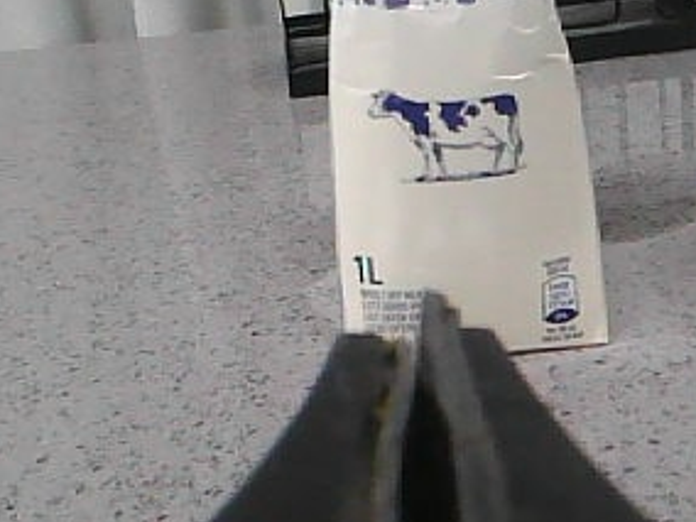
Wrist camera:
From the milk located at (447, 13) to pixel (79, 40) it is 54 cm.
Straight-line distance, pixel (295, 109) to pixel (248, 263): 18 cm.
The milk located at (447, 13) sits 29 cm from the camera.
The scene depth at pixel (459, 430) is 10 cm.
The distance between the camera and pixel (170, 11) comes out to 78 cm.
The distance between the camera and pixel (248, 263) comes out to 43 cm.
